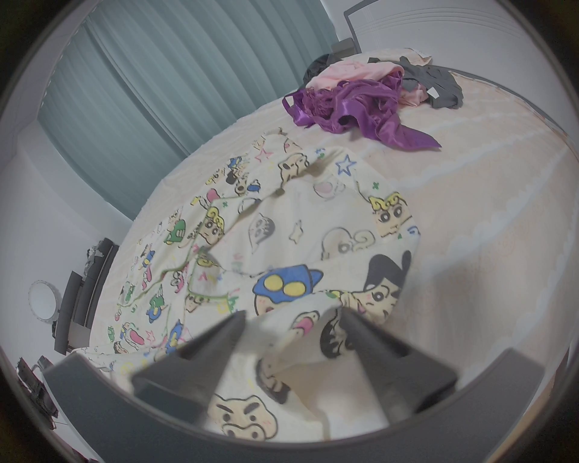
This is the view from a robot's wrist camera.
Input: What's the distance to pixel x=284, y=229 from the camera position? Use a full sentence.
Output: Pixel x=284, y=229 has a depth from the camera of 15.6 centimetres.
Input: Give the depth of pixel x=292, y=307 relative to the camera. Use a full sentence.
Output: The depth of pixel x=292, y=307 is 8.6 centimetres.
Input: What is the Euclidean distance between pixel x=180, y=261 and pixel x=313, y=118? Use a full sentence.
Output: The 3D distance between pixel x=180, y=261 and pixel x=313, y=118 comes to 31.9 centimetres.
